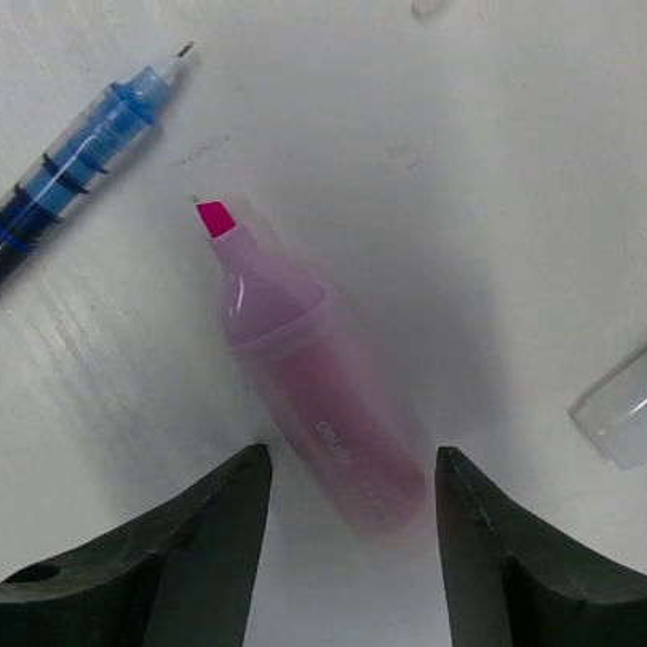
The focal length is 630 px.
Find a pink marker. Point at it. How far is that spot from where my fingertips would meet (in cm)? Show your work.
Where the fingertips would meet: at (348, 459), depth ~ 14.9 cm
Pink marker: at (289, 339), depth ~ 13.0 cm
Forward = object depth - fingertip depth = 13.0 - 14.9 = -1.9 cm
Right of the fingertips ~ -1.1 cm
Down from the fingertips ~ -2.7 cm
Total distance = sqrt(forward**2 + right**2 + down**2) = sqrt((-1.9)**2 + (-1.1)**2 + (-2.7)**2) = 3.5 cm
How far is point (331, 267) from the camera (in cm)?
12.9
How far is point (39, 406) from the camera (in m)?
0.133
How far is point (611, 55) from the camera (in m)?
0.118
